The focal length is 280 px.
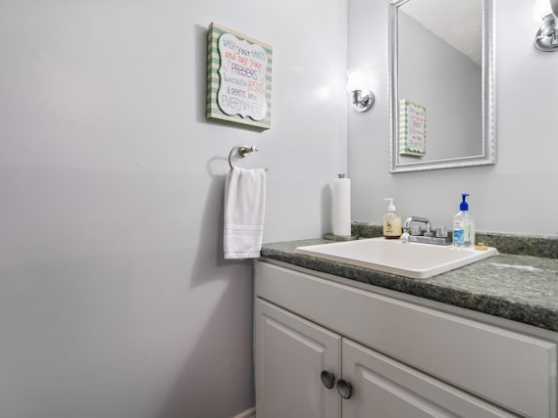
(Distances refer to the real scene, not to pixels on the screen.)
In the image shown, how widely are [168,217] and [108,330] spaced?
1.34ft

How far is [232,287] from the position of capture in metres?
1.17

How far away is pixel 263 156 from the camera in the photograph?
1.23m

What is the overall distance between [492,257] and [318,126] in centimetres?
91

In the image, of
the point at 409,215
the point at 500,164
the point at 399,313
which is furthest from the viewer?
the point at 409,215

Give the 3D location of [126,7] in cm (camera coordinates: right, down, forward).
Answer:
(-50, -66, 92)

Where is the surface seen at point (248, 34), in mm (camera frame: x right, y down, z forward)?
(-129, -734, 1191)

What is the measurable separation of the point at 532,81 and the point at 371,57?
71 centimetres

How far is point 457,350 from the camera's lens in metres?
0.60

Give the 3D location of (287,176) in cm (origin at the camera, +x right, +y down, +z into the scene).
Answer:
(4, -15, 132)

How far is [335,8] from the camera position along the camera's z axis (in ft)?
5.01

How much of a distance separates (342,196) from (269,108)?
0.53 meters

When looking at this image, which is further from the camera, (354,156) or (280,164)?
(354,156)

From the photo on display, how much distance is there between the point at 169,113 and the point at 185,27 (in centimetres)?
33

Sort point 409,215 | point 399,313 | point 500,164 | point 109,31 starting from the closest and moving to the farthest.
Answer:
point 399,313 → point 109,31 → point 500,164 → point 409,215

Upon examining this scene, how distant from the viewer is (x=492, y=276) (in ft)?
2.34

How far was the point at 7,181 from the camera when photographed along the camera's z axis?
0.76 metres

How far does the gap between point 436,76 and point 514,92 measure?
1.03ft

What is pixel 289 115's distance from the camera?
132 cm

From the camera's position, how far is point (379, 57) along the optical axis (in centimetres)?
144

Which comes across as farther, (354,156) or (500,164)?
(354,156)

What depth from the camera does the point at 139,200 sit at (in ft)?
3.13

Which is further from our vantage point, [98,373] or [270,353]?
[270,353]
